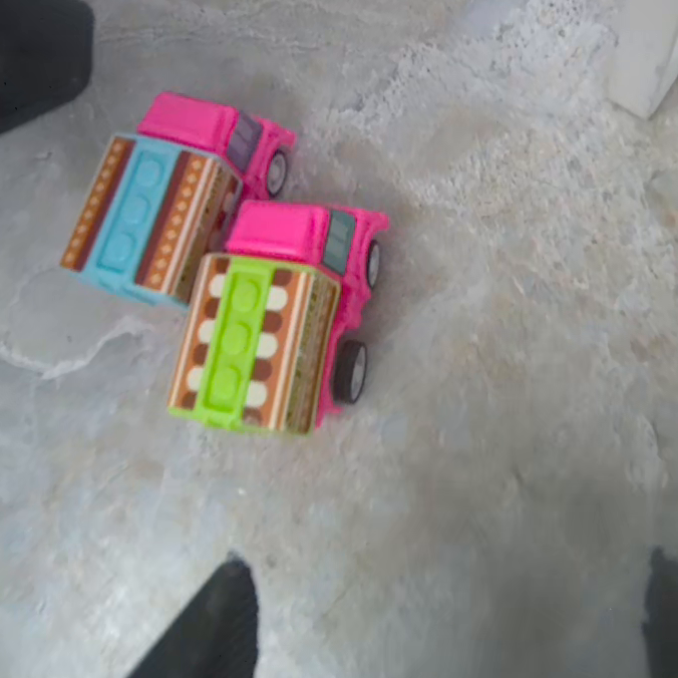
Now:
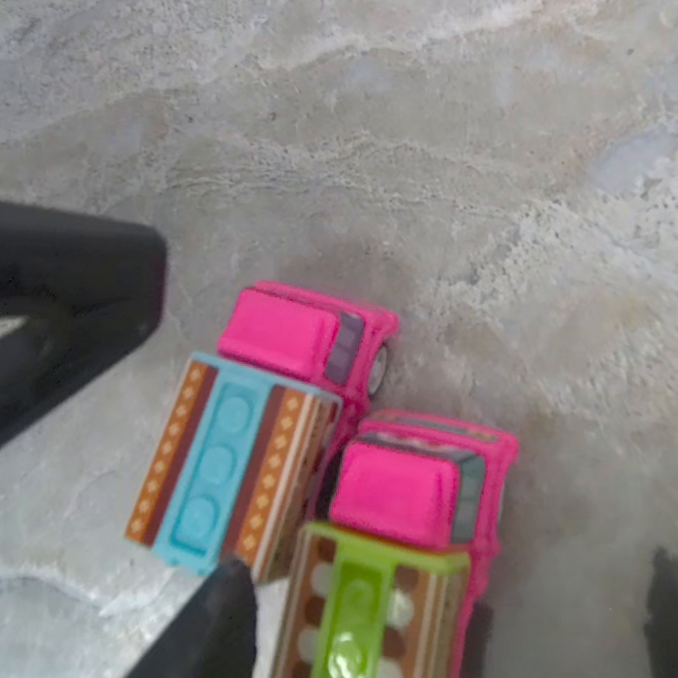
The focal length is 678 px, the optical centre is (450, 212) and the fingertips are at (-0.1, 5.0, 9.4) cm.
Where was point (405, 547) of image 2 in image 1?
[283, 260]
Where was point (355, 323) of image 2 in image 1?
[253, 124]
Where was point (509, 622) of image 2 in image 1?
[379, 358]
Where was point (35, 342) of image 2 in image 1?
out of view
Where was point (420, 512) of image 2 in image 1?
[296, 237]
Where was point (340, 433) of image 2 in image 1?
[239, 201]
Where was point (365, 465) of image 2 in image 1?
[255, 212]
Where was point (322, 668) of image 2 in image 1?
[216, 345]
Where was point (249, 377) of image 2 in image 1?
[161, 146]
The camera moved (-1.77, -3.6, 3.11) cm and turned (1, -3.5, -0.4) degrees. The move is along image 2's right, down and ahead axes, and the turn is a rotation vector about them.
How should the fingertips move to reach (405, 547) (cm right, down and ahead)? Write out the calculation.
Same point in image 1: (283, 260)
Lens distortion: small
With the camera's turn undone = (283, 260) rotated by (-1, 3.5, 0.4) degrees = (326, 270)
Parallax in y = 270 - 547 = -277 px
Pixels from centre = 270 - 212 = 58 px
Depth = (focal length * move down - pixels from centre * move ahead) / parallax = (678 * (-3.6) - 58 * 3.11) / (-277) = (-2440.8 - 180.38) / (-277) = -2621.18 / (-277) = 9.5 cm
Right of the camera ≈ -0.6 cm
Down from the camera ≈ 4.4 cm
Offset = (right, down, depth) - fingertips = (-0.6, 4.4, 9.5) - (-0.1, 5.0, 9.4) = (-0.5, -0.6, 0.1) cm
Is that point where the fingertips would close? yes
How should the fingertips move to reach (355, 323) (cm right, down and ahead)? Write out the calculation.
Same point in image 1: (253, 124)
Lens distortion: small
With the camera's turn undone = (253, 124) rotated by (-1, 3.5, 0.4) degrees = (298, 136)
Parallax in y = 136 - 323 = -187 px
Pixels from centre = 136 - 212 = -76 px
Depth = (focal length * move down - pixels from centre * move ahead) / parallax = (678 * (-3.6) - (-76) * 3.11) / (-187) = (-2440.8 - (-236.36)) / (-187) = -2204.44 / (-187) = 11.8 cm
Right of the camera = (x - centre x) * depth / focal length = (355 - 450) * 11.8 / 678 = -1.7 cm
Down from the camera = (y - centre y) * depth / focal length = (323 - 212) * 11.8 / 678 = 1.9 cm
Offset = (right, down, depth) - fingertips = (-1.7, 1.9, 11.8) - (-0.1, 5.0, 9.4) = (-1.6, -3.1, 2.4) cm
Is that point where the fingertips would close? no
